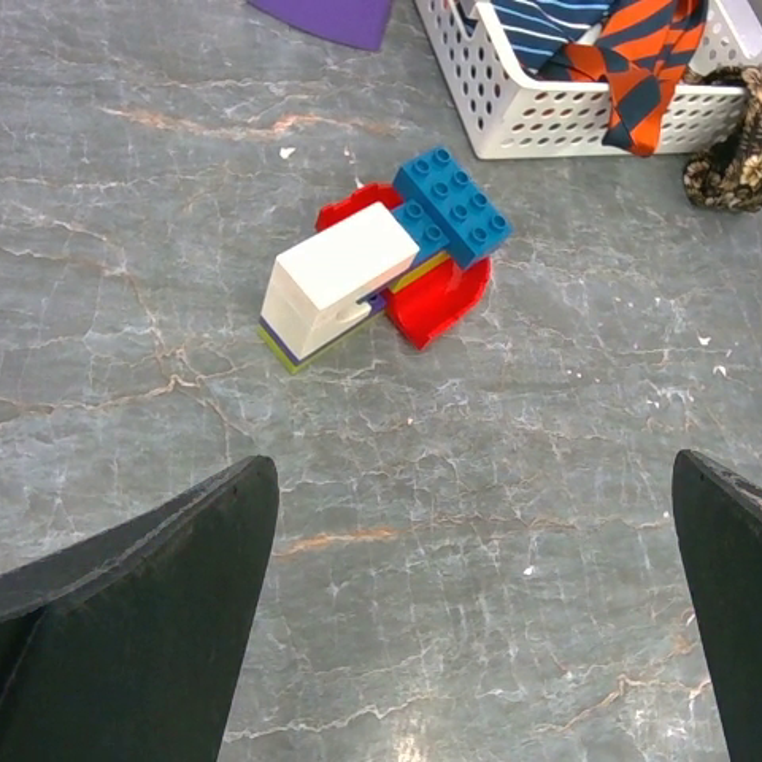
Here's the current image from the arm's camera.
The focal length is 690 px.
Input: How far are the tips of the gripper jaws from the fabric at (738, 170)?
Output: 448 millimetres
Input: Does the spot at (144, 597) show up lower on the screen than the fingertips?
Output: yes
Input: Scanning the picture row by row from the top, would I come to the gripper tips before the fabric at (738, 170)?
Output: no
